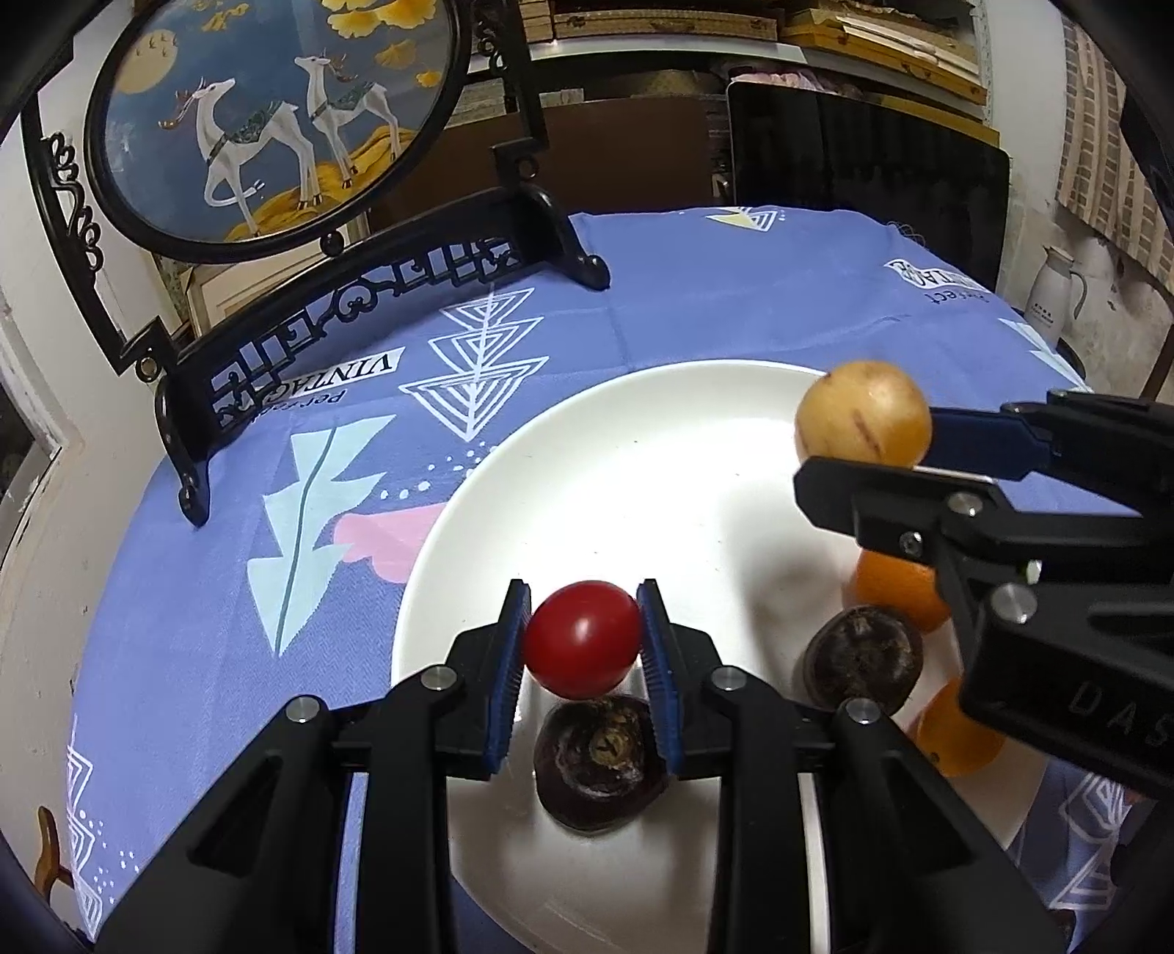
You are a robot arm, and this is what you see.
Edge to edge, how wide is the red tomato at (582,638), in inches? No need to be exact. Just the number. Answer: 1
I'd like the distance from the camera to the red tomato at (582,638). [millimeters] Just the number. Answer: 97
